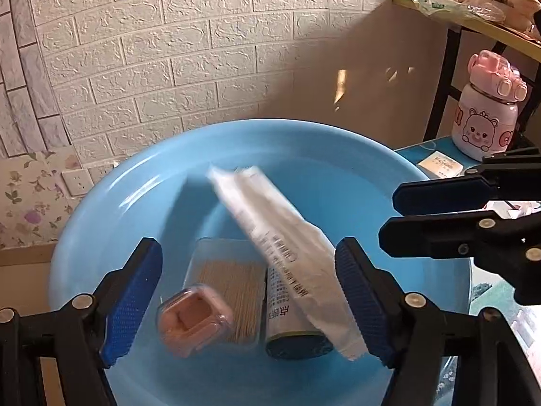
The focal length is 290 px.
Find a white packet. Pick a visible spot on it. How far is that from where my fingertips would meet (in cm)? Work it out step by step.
Where the fingertips would meet: pixel (248, 241), depth ≈ 13.1 cm
White packet: pixel (295, 246), depth ≈ 18.5 cm
Ahead = object depth - fingertip depth = 18.5 - 13.1 = 5.4 cm
Right of the fingertips ≈ 3.1 cm
Down from the fingertips ≈ 1.9 cm
Total distance = sqrt(ahead^2 + right^2 + down^2) = sqrt(5.4^2 + 3.1^2 + 1.9^2) = 6.5 cm
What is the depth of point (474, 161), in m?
0.350
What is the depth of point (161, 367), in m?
0.149
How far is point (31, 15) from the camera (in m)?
0.452
